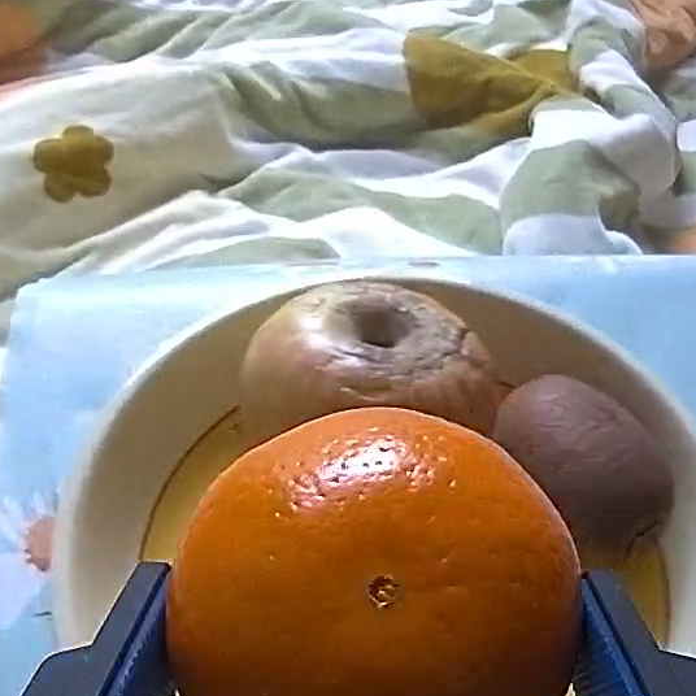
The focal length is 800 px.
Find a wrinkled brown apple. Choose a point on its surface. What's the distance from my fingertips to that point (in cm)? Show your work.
Where the fingertips would meet: pixel (377, 585), depth ≈ 13.1 cm
Wrinkled brown apple: pixel (336, 347), depth ≈ 20.7 cm
Forward = object depth - fingertip depth = 20.7 - 13.1 = 7.6 cm
Right of the fingertips ≈ -1.1 cm
Down from the fingertips ≈ -4.2 cm
Straight-line distance = √(forward² + right² + down²) = √(7.6² + (-1.1)² + (-4.2)²) = 8.8 cm
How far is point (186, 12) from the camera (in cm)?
73.4
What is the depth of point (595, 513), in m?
0.22
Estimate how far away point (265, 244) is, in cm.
53.3
